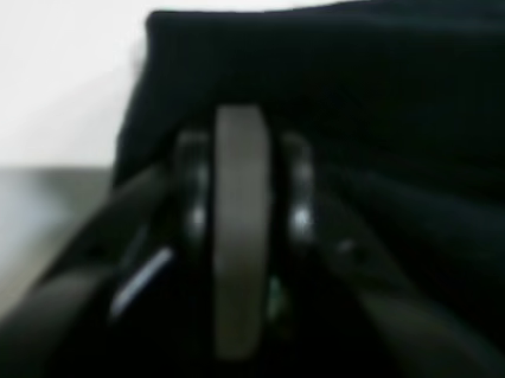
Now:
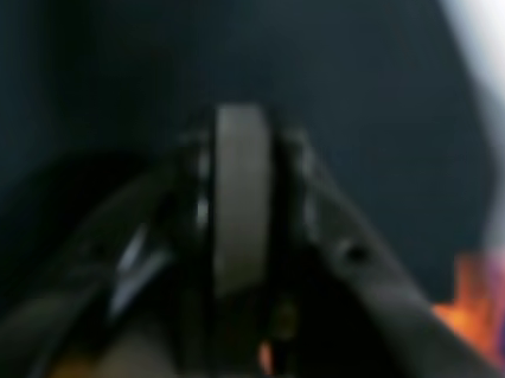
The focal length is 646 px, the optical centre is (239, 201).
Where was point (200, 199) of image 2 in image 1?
on the gripper
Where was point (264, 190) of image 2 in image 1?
on the gripper
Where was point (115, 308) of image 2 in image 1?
on the gripper
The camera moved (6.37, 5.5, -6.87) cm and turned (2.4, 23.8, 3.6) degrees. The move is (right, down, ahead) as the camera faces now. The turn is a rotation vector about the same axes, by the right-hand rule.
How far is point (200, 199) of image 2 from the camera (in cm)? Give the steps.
Match in image 1: it moves with the camera, so can't triangulate
Depth ≈ 9.9 cm
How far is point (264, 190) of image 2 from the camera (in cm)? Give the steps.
Match in image 1: it moves with the camera, so can't triangulate
Depth ≈ 10.3 cm
